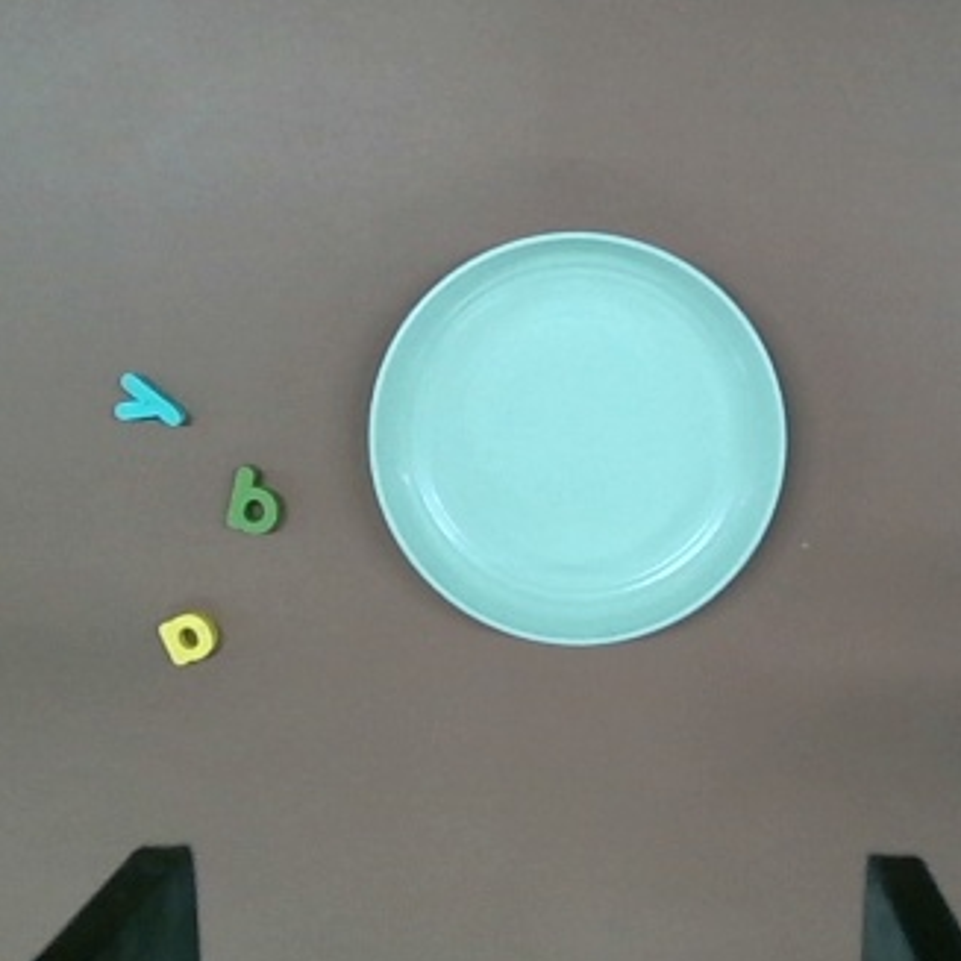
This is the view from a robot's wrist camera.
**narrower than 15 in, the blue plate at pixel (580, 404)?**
Yes.

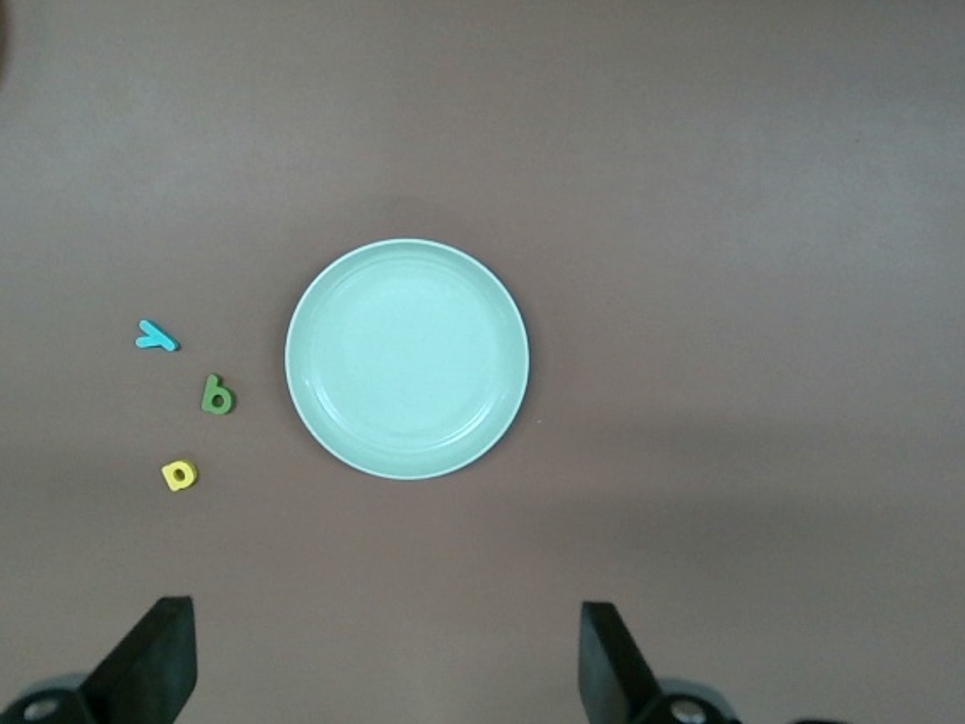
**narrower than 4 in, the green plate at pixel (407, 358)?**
No.

